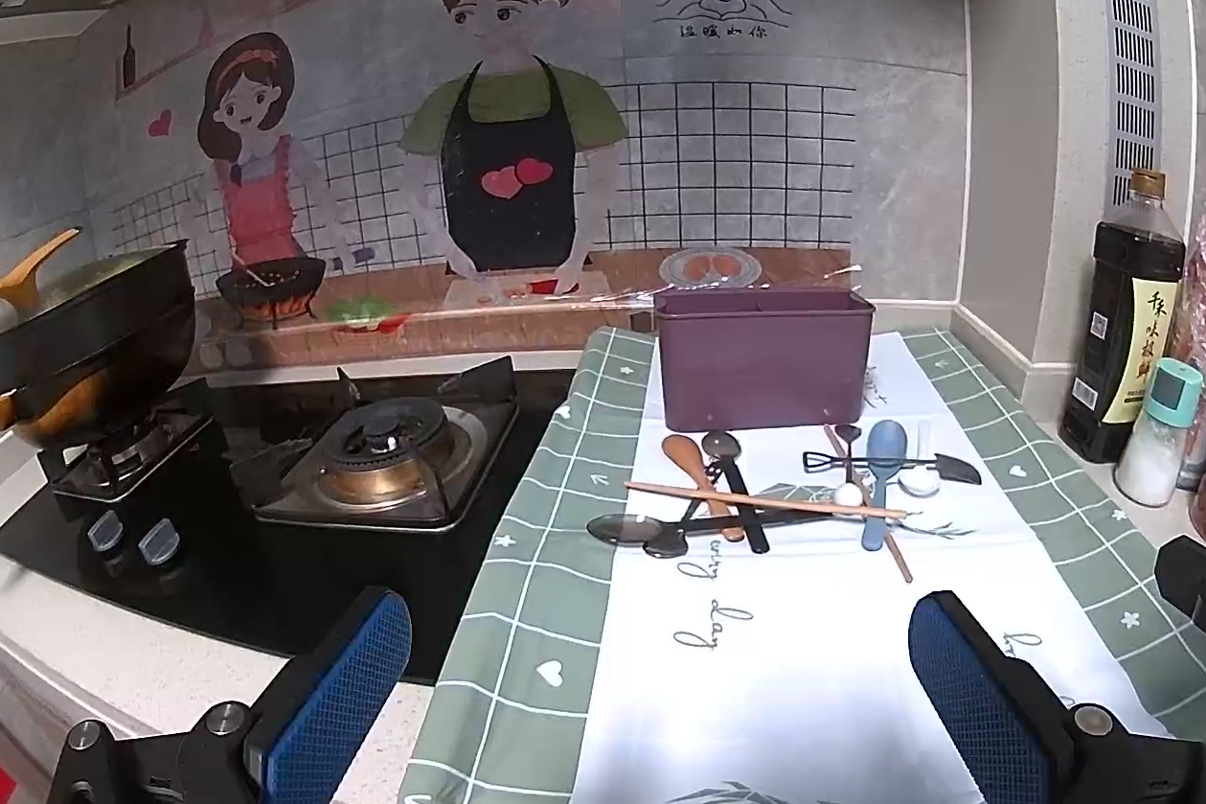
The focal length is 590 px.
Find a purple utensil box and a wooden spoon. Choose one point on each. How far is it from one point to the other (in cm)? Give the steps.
Purple utensil box: pixel (742, 355), depth: about 48.3 cm
Wooden spoon: pixel (684, 454), depth: about 48.0 cm
Difference in the image plane: about 9.5 cm
Depth difference = 48.3 - 48.0 = 0.3 cm
Distance = sqrt(difference in the image plane^2 + depth difference^2) = sqrt(9.5^2 + 0.3^2) = 9.5 cm
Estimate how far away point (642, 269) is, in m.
0.672
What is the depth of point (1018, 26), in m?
0.404
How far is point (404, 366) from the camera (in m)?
0.697
